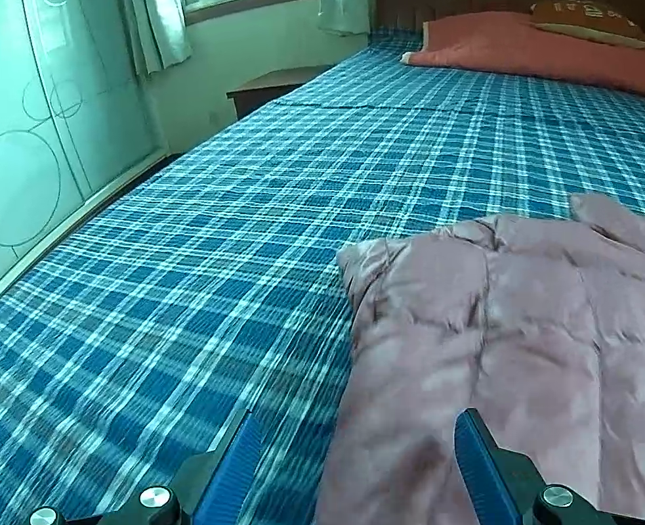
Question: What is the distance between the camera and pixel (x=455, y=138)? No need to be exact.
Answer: 47 cm

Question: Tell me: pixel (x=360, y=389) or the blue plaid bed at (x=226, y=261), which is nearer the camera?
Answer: pixel (x=360, y=389)

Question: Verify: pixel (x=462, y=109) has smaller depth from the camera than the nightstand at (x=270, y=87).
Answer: yes

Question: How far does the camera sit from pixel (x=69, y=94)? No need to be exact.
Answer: 151 cm

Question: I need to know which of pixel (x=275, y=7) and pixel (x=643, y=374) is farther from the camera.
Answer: pixel (x=275, y=7)

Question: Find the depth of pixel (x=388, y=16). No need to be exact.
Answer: 135 cm

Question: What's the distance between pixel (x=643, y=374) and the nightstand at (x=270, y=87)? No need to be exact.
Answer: 151 cm

